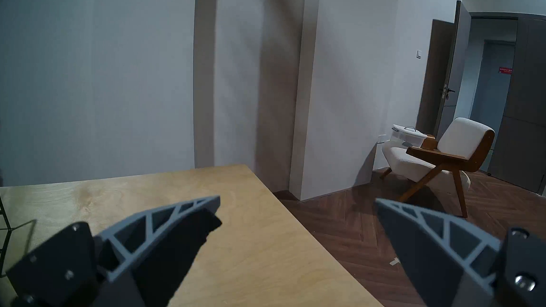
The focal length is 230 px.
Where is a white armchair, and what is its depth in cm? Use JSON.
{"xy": [439, 164], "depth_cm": 166.2}
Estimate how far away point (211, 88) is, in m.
1.463
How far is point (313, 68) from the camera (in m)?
1.609
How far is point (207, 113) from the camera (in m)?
1.489
